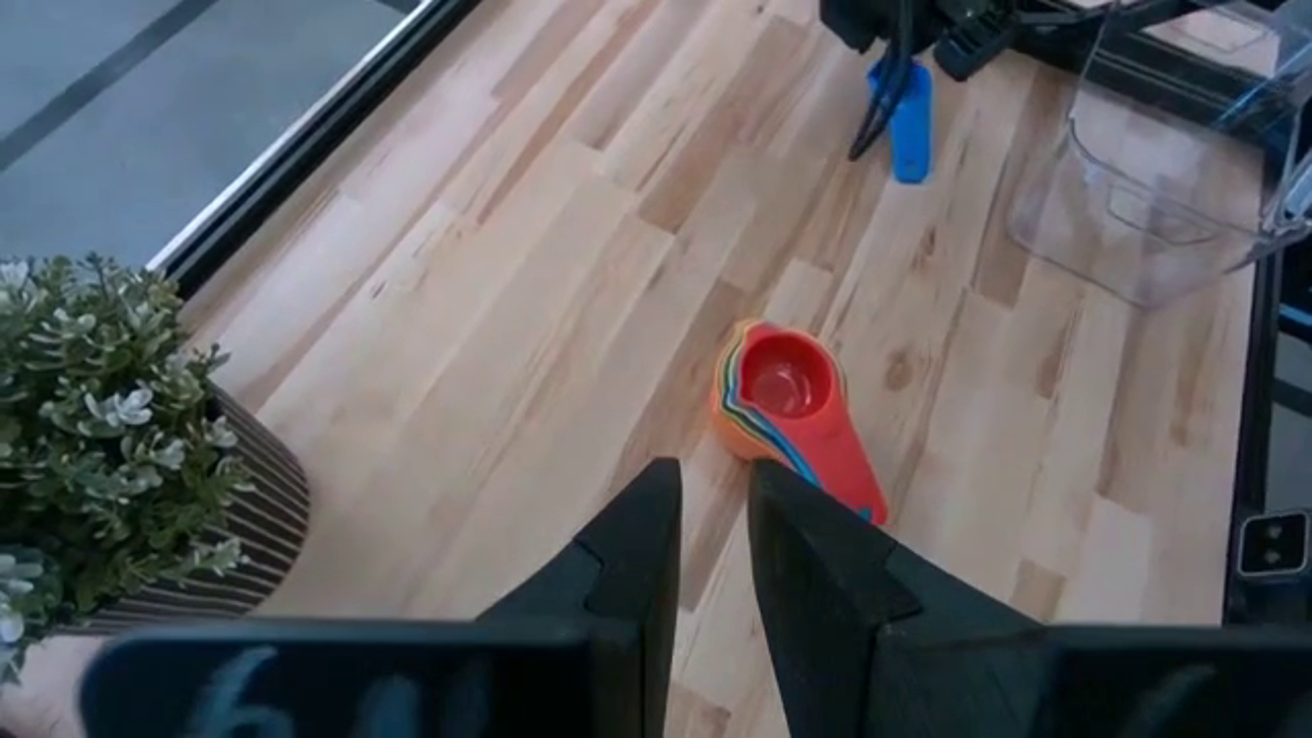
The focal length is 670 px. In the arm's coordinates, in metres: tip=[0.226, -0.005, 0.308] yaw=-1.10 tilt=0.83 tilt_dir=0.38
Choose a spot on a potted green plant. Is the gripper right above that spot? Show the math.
Potted green plant: pixel (152, 484)
Where the gripper would land: (625, 656)
Error right in the image ≈ -0.188 m
Error up in the image ≈ 0.044 m
Image right, in the arm's axes = (cos(yaw), sin(yaw)) = (cos(-1.10), sin(-1.10)) = (0.454, -0.891)
Image up, in the arm's axes = (-sin(yaw), cos(yaw)) = (0.891, 0.454)
Move = error right × image right + error up × image up = -0.188 × (0.454, -0.891) + 0.044 × (0.891, 0.454) = (-0.046, 0.187) m
Goal = tip + move = (0.226, -0.005) + (-0.046, 0.187) = (0.180, 0.182) m
Distance to move = √((-0.046)² + 0.187²) = 0.193 m
Lined up (within 0.02 m)? 0.193 ≥ 0.02, so no
